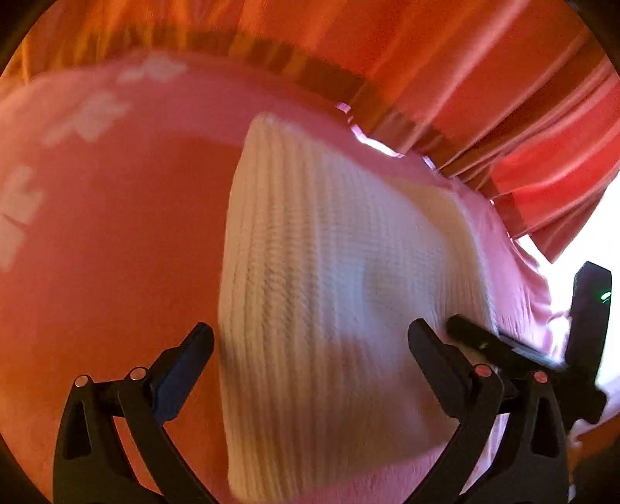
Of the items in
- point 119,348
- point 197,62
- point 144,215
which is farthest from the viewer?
point 197,62

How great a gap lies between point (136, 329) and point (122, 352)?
0.062ft

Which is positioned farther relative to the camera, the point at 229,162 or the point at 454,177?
the point at 454,177

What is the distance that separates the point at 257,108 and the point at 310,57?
0.473 ft

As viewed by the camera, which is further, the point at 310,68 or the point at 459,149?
the point at 459,149

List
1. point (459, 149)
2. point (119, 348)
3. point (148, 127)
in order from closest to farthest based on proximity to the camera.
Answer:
point (119, 348), point (148, 127), point (459, 149)

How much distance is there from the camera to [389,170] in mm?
361

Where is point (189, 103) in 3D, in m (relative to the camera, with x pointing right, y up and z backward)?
(-0.149, 0.183, -0.228)

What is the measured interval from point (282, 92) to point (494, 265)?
0.542 meters

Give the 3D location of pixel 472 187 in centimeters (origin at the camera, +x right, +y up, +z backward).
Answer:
(43.5, 17.3, -51.9)

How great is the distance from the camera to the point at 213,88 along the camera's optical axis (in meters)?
0.260

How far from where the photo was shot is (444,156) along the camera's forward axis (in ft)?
1.379

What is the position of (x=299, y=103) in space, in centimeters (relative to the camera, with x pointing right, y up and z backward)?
(-1.7, 23.6, -33.0)

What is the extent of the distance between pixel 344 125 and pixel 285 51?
6.60 inches

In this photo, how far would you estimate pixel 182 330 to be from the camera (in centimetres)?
13.2

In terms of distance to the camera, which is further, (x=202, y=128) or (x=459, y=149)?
(x=459, y=149)

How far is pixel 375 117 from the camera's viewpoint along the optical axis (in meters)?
0.341

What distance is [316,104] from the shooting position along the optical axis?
1.153 ft

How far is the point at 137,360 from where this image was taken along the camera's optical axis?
0.357 feet

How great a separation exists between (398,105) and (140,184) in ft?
1.185

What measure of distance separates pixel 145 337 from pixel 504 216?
90.6 centimetres

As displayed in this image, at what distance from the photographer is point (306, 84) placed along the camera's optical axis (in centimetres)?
35.0

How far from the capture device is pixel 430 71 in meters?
0.240
